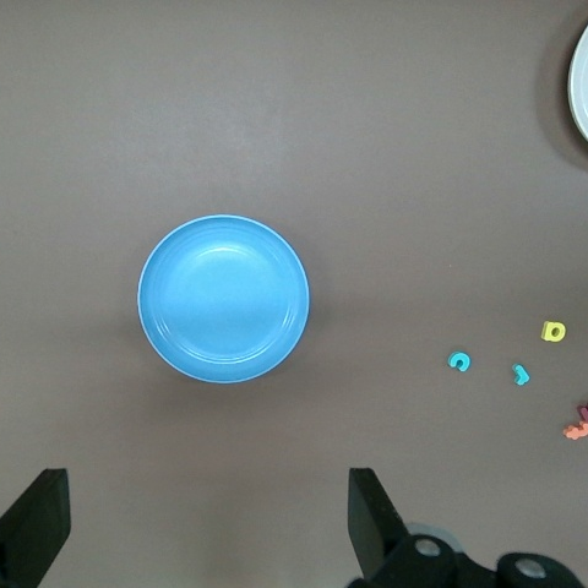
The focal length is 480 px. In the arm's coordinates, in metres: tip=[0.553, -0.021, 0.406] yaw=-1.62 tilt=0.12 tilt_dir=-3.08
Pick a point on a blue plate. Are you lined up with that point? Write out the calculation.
Blue plate: pixel (224, 293)
Spot straight below the gripper: (227, 282)
Gap right in the image ≈ -0.002 m
Gap up in the image ≈ -0.013 m
Image right, in the arm's axes = (cos(yaw), sin(yaw)) = (cos(-1.62), sin(-1.62)) = (-0.049, -0.999)
Image up, in the arm's axes = (-sin(yaw), cos(yaw)) = (0.999, -0.049)
Move = gap right × image right + gap up × image up = -0.002 × (-0.049, -0.999) + (-0.013) × (0.999, -0.049) = (-0.013, 0.003) m
Target = tip + move = (0.553, -0.021) + (-0.013, 0.003) = (0.540, -0.018) m
Length of the move = √((-0.013)² + 0.003²) = 0.013 m
Lined up (within 0.02 m)? 0.013 < 0.02, so yes
